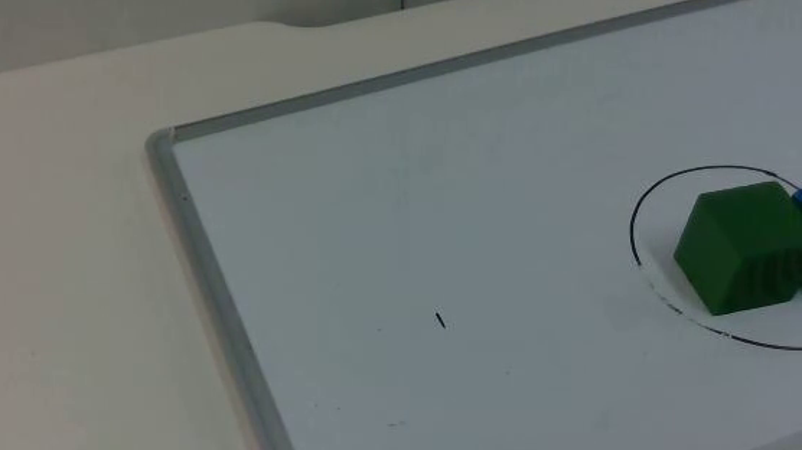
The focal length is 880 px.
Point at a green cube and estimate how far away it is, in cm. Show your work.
Position in the image: (743, 251)
Edges: (729, 189), (752, 307)
Apparent size = √((752 - 729)² + (307 - 189)²) = 120 px
True size ≈ 6.8 cm
Depth = focal length × true size / apparent size = 880 × 6.8 / 120 = 49.9 cm
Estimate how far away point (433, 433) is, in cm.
46.3
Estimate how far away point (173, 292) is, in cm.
53.6
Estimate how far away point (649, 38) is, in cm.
69.6
